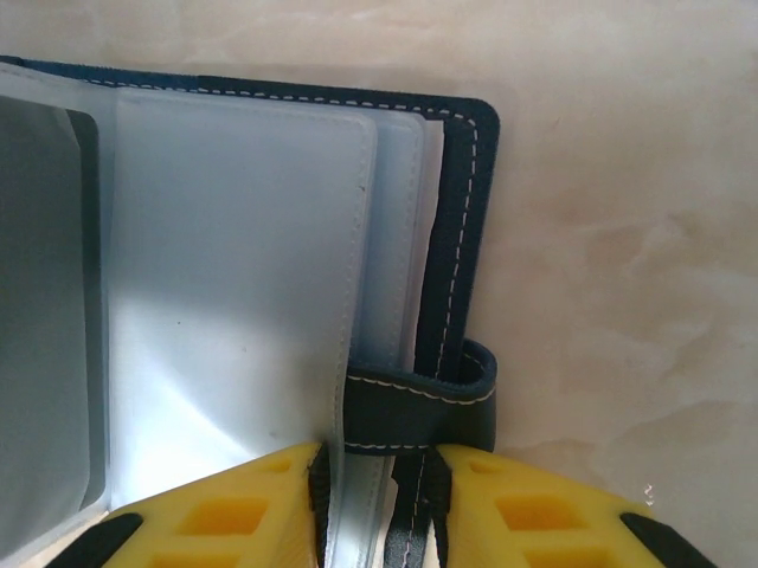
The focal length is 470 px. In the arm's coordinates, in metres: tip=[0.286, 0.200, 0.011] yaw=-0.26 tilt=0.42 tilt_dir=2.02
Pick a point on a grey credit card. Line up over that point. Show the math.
Grey credit card: pixel (45, 296)
Where the gripper would land: (382, 464)
Error right in the image ≈ -0.064 m
Error up in the image ≈ 0.034 m
Image right, in the arm's axes = (cos(yaw), sin(yaw)) = (cos(-0.26), sin(-0.26)) = (0.966, -0.257)
Image up, in the arm's axes = (-sin(yaw), cos(yaw)) = (0.257, 0.966)
Move = error right * image right + error up * image up = -0.064 * (0.966, -0.257) + 0.034 * (0.257, 0.966) = (-0.053, 0.049) m
Goal = tip + move = (0.286, 0.200) + (-0.053, 0.049) = (0.233, 0.249) m
Distance to move = sqrt((-0.053)^2 + 0.049^2) = 0.072 m
Lined up before moving (within 0.02 m)? 0.072 >= 0.02, so no
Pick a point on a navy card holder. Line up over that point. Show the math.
Navy card holder: pixel (457, 213)
Where the gripper would land: (382, 464)
Error right in the image ≈ 0.014 m
Error up in the image ≈ 0.049 m
Image right, in the arm's axes = (cos(yaw), sin(yaw)) = (cos(-0.26), sin(-0.26)) = (0.966, -0.257)
Image up, in the arm's axes = (-sin(yaw), cos(yaw)) = (0.257, 0.966)
Move = error right * image right + error up * image up = 0.014 * (0.966, -0.257) + 0.049 * (0.257, 0.966) = (0.026, 0.044) m
Goal = tip + move = (0.286, 0.200) + (0.026, 0.044) = (0.312, 0.244) m
Distance to move = sqrt(0.026^2 + 0.044^2) = 0.051 m
Lined up before moving (within 0.02 m)? 0.051 >= 0.02, so no
